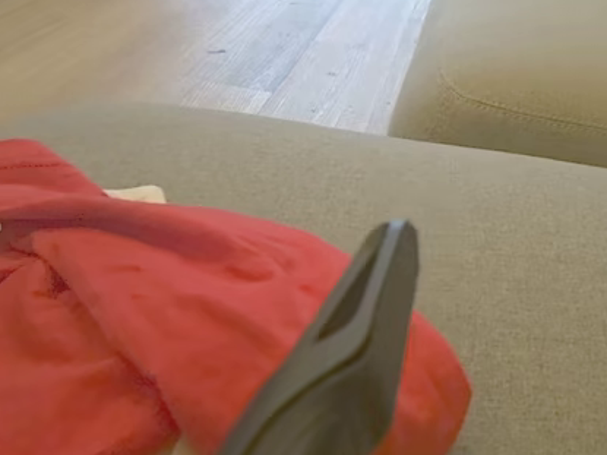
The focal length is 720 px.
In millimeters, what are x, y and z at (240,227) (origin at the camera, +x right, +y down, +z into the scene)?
(-21, 0, 281)

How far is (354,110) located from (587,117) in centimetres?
76.9

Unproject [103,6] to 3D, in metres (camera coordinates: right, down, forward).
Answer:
(-0.407, -0.473, 1.709)

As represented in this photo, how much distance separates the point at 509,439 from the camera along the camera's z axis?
264mm

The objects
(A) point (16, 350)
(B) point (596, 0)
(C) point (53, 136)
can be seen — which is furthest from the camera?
(B) point (596, 0)

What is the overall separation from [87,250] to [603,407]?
0.200 metres

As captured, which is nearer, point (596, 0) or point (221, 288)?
point (221, 288)

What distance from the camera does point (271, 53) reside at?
1.582 m

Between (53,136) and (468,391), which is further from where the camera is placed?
(53,136)

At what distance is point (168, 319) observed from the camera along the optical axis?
0.779 ft

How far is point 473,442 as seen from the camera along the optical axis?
0.868 ft

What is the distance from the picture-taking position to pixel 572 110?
25.17 inches

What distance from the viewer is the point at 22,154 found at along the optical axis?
364 mm

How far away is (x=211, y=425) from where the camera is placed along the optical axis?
0.708ft

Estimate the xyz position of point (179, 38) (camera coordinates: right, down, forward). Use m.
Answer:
(-0.241, -0.386, 1.599)

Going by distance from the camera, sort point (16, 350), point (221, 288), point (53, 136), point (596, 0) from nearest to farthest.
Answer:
1. point (221, 288)
2. point (16, 350)
3. point (53, 136)
4. point (596, 0)

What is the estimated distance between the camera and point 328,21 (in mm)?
1797

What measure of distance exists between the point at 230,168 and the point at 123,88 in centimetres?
99.6

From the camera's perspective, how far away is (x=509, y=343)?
30.6cm

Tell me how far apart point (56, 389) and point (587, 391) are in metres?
0.185

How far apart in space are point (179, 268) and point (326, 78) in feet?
4.212
